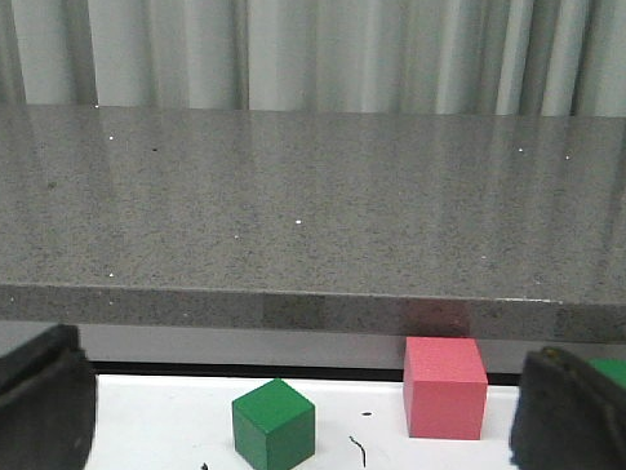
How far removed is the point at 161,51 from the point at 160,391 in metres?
0.728

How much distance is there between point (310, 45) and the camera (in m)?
1.121

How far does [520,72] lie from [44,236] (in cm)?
83.3

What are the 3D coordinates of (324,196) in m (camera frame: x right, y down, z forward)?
(0.014, -0.046, 0.763)

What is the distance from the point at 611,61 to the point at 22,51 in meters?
1.013

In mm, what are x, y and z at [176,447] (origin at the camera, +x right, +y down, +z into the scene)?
(-112, 174, 521)

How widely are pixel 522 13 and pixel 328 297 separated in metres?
0.731

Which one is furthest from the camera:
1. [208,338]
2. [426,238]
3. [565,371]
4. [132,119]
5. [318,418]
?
[132,119]

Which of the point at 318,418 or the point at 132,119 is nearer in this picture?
the point at 318,418

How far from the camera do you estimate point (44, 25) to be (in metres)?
1.101

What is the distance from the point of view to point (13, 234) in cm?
66.3

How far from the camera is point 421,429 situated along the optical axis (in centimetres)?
52.7

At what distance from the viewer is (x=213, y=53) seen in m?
1.117

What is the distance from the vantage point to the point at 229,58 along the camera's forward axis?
1130 mm

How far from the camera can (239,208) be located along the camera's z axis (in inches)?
28.66

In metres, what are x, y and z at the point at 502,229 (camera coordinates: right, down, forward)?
(0.205, -0.006, 0.683)

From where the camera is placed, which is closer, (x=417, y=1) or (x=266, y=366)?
(x=266, y=366)

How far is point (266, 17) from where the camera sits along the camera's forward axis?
1.072m

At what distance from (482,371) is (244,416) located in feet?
0.636

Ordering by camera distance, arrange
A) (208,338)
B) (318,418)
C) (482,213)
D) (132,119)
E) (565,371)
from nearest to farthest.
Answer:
(565,371)
(318,418)
(208,338)
(482,213)
(132,119)

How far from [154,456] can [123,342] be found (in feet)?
0.409

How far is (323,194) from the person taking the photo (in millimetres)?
771

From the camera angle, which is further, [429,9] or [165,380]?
[429,9]
